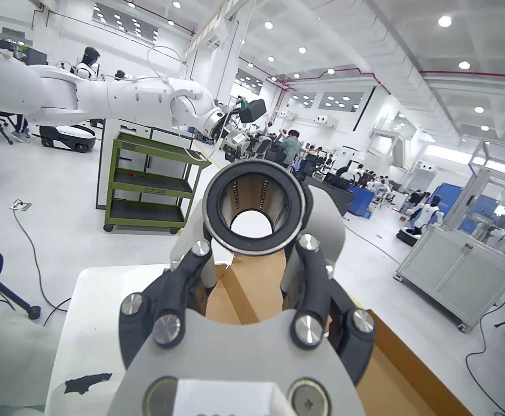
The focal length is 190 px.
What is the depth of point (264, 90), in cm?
620.8
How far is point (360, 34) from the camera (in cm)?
287.6
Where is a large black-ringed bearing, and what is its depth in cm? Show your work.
Position in the image: (241, 244)
Endpoints: (203, 197), (303, 216)
Size in pixels = √((303 - 203)² + (216 - 197)²) = 102 px
True size ≈ 5.0 cm
Depth = focal length · true size / size in pixels = 190 · 5.0 / 102 = 9.3 cm
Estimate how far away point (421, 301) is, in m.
2.035
